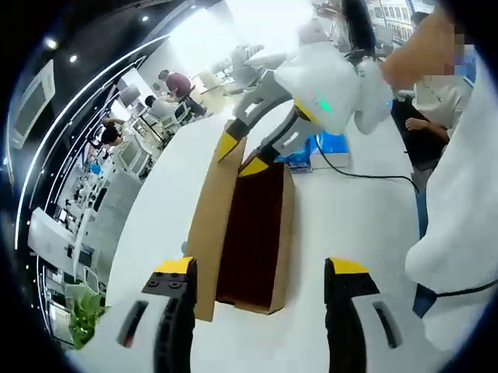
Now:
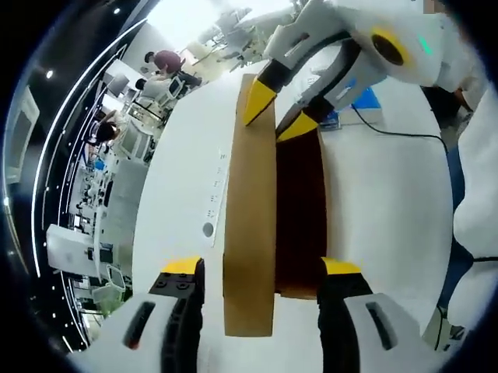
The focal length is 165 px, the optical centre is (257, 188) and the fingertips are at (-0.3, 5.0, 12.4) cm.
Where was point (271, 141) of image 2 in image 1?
[233, 176]
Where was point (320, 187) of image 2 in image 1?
[277, 220]
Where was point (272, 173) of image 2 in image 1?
[228, 204]
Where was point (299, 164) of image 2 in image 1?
[264, 198]
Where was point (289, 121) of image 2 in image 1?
[247, 162]
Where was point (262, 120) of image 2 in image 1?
[230, 159]
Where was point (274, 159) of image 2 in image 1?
[232, 192]
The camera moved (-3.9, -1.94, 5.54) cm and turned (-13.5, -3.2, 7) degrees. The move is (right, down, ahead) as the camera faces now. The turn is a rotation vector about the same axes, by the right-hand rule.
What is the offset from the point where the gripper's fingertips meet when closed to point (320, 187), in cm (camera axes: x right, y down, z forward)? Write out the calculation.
Same point in image 1: (277, 220)
Lens distortion: too large to triangulate
Depth ≈ 22.7 cm
Right of the camera ≈ 9.2 cm
Down from the camera ≈ -0.2 cm
From the fingertips = (right, down, depth) - fingertips = (9.2, -0.2, 22.7) - (-0.3, 5.0, 12.4) = (9.5, -5.2, 10.3) cm
Between the fingers? no
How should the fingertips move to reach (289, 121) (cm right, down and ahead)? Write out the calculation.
Same point in image 1: (247, 162)
Lens distortion: small
Without the rotation = (247, 162) rotated by (13.5, 3.2, -7) degrees = (250, 121)
Parallax in x = 250 - 289 = -39 px
Pixels from centre = 250 - 257 = -7 px
Depth = (focal length * move right - pixels from centre * move ahead) / parallax = (165 * (-3.9) - (-7) * 5.54) / (-39) = (-643.5 - (-38.78)) / (-39) = -604.72 / (-39) = 15.5 cm
Right of the camera ≈ 3.2 cm
Down from the camera ≈ -6.8 cm
From the fingertips = (right, down, depth) - fingertips = (3.2, -6.8, 15.5) - (-0.3, 5.0, 12.4) = (3.5, -11.8, 3.1) cm
Between the fingers? no
